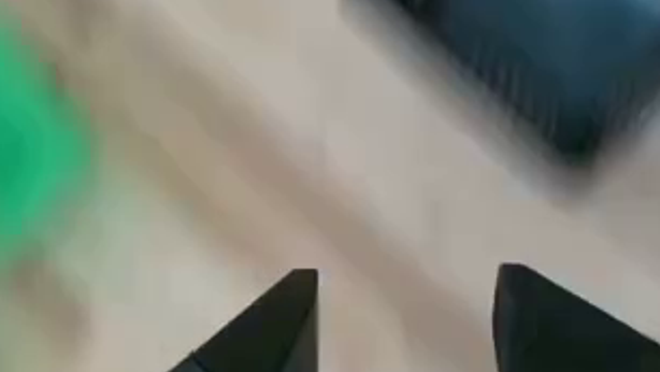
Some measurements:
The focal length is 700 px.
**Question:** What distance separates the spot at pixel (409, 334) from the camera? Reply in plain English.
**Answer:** Measured from the camera, the spot at pixel (409, 334) is 37.2 cm away.

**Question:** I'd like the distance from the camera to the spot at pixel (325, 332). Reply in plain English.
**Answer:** The distance from the camera to the spot at pixel (325, 332) comes out to 39.1 cm.

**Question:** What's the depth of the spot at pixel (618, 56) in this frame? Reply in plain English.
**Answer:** Relative to the camera, the spot at pixel (618, 56) sits at a depth of 25.0 cm.

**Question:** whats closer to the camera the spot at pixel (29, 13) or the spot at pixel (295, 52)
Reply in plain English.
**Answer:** Comparing the spot at pixel (29, 13) and the spot at pixel (295, 52), the smaller distance from the camera belongs to the spot at pixel (295, 52).

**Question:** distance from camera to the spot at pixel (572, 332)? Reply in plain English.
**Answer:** The camera is separated from the spot at pixel (572, 332) by 8.0 cm.

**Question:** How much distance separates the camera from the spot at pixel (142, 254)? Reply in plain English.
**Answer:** Along the camera's viewing axis, the spot at pixel (142, 254) is 43.5 cm out.

